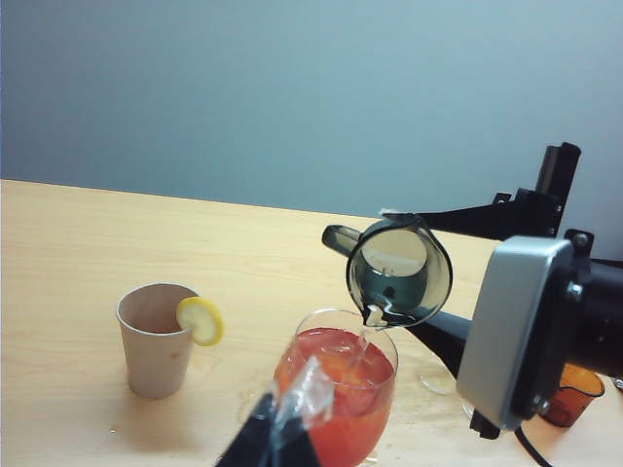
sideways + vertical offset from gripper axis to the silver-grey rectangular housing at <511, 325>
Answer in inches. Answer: 3.1 to the right; 1.1 down
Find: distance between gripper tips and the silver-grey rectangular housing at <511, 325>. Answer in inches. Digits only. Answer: 4.1
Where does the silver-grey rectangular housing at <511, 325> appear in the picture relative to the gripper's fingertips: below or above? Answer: above
